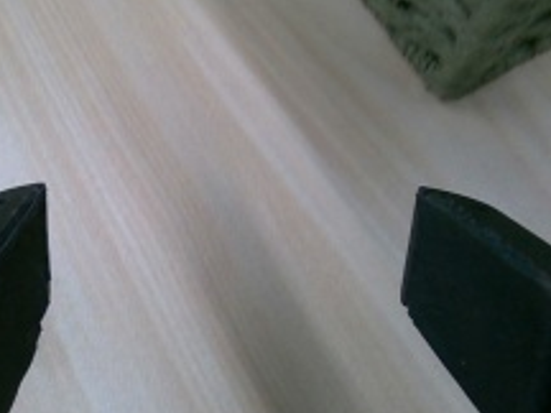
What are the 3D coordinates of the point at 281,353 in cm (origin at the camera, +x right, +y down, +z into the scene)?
(0.1, 4.1, 16.2)

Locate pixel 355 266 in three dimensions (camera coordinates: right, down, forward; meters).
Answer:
(0.022, 0.017, 0.167)

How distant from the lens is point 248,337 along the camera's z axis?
0.534ft

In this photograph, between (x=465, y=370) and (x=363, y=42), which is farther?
(x=363, y=42)

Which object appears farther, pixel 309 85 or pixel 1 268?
pixel 309 85

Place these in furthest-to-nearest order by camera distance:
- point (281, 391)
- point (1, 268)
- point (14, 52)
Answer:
point (14, 52) → point (281, 391) → point (1, 268)

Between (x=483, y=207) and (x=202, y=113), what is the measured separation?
0.341 ft

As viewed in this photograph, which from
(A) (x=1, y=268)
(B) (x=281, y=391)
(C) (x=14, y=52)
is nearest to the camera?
(A) (x=1, y=268)

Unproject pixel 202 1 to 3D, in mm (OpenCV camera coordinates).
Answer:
(-25, -70, 186)

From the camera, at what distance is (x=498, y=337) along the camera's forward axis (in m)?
0.082

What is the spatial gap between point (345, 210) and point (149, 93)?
2.88 inches

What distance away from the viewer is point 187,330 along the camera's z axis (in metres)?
0.163

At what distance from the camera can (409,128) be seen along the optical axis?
0.577 feet

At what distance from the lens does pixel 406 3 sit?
164mm

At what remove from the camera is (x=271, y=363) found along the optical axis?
0.530 ft

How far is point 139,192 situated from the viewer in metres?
0.171

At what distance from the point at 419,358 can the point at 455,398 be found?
1.3cm

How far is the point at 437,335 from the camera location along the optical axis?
0.312 ft

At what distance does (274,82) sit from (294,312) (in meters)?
0.072

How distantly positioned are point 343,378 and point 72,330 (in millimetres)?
80

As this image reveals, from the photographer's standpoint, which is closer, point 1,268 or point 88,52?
point 1,268

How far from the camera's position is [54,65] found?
0.593 ft
